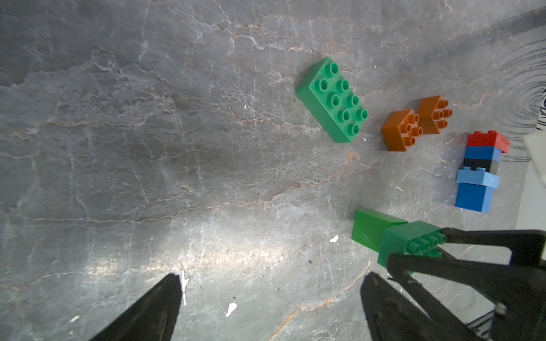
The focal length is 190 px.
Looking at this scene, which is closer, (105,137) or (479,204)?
(105,137)

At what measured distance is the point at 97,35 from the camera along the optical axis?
104mm

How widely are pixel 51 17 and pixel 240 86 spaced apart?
10.0 centimetres

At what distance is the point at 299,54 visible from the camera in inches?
6.39

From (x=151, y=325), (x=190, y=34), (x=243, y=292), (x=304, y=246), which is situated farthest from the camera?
(x=304, y=246)

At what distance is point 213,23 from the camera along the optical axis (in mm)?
130

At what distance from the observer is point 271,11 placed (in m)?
0.147

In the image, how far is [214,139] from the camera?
0.450 ft

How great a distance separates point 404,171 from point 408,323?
22.7cm

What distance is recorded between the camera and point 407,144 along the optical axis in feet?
0.696

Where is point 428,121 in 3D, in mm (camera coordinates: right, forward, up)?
(189, 239, 56)

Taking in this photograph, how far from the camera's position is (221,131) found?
13.9 cm

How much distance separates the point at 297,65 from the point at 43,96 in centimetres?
16.0

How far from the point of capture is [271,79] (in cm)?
15.3

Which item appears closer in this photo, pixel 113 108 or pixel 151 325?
pixel 151 325

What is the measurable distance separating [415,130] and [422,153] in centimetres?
7.2

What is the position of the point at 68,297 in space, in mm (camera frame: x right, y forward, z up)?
(-118, 108, -68)

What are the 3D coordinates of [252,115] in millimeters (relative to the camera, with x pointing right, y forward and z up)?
(-16, 148, 39)

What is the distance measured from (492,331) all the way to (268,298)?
144 mm

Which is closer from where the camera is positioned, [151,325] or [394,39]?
[151,325]

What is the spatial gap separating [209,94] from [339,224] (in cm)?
17.0

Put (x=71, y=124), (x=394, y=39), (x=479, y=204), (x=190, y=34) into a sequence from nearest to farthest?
(x=71, y=124) < (x=190, y=34) < (x=394, y=39) < (x=479, y=204)

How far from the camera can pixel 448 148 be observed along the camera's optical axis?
0.298m
